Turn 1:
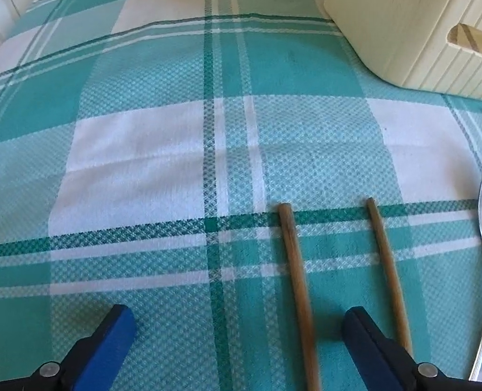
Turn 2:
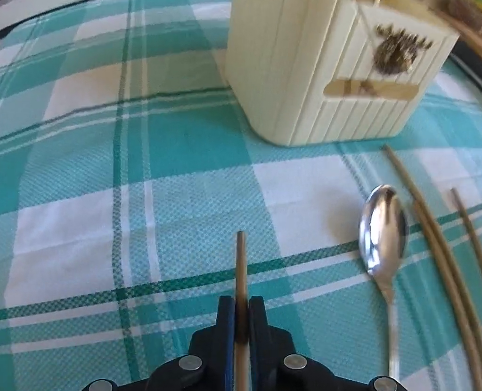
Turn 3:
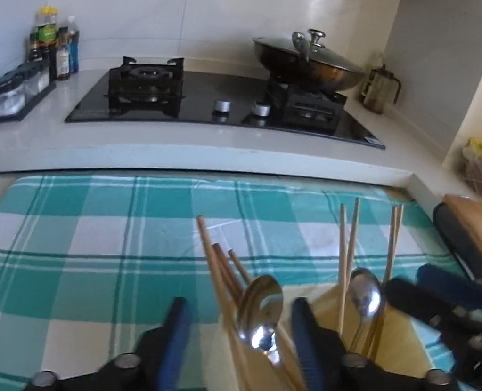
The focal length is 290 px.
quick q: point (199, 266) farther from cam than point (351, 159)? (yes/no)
no
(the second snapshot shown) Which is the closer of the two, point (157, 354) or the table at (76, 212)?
point (157, 354)
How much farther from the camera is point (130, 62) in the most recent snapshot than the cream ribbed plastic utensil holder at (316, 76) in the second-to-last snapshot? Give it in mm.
544 mm
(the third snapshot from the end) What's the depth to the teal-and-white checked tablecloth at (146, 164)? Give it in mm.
139 mm
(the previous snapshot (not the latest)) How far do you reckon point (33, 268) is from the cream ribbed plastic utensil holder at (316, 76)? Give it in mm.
215 mm
